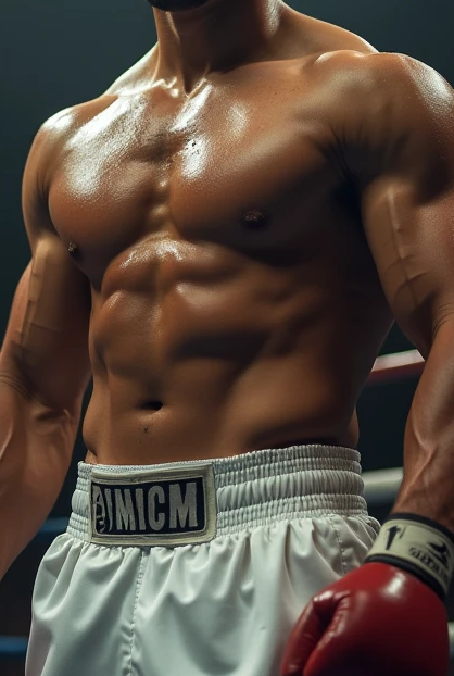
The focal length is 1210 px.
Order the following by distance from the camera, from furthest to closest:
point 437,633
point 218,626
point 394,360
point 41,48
point 41,48 → point 394,360 → point 218,626 → point 437,633

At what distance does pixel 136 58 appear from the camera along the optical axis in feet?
18.4

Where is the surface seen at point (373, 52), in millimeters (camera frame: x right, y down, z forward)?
(161, -315, 1329)

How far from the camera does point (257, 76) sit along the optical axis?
139cm

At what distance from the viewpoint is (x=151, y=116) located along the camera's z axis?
1.44 m

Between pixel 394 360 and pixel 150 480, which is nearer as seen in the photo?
pixel 150 480

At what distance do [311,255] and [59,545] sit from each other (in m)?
0.44

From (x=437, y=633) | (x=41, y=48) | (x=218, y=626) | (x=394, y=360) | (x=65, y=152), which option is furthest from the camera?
(x=41, y=48)

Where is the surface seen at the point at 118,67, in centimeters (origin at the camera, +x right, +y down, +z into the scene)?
(-51, -127, 563)

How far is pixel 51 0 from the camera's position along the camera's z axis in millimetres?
5476

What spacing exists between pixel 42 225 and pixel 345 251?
1.45 feet

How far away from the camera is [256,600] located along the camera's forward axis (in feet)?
3.93

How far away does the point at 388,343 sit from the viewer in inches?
254

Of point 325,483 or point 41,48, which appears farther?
point 41,48

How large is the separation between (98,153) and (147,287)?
0.64ft

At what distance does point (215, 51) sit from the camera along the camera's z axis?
1.45m

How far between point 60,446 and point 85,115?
1.38ft

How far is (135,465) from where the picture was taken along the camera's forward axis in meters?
1.31

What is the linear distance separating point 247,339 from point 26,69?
4634mm

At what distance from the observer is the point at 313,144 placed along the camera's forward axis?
1268mm

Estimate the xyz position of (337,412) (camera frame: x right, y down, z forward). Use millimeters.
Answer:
(115, 77, 1282)

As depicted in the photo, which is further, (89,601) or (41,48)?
(41,48)

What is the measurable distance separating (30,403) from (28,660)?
332mm
